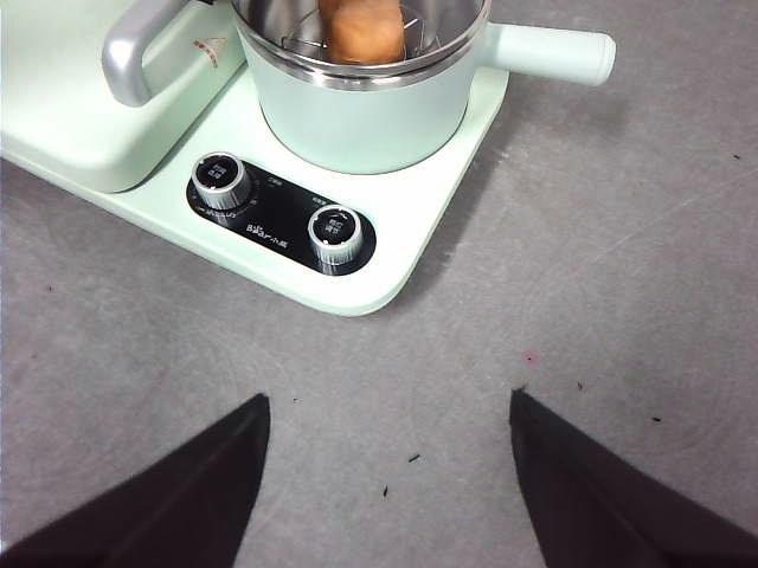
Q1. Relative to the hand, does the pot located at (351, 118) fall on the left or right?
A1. Should be left.

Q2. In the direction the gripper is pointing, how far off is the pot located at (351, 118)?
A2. Something like 22.6 centimetres.

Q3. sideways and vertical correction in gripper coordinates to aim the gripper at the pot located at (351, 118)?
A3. It's 2.2 centimetres left and 4.8 centimetres up.

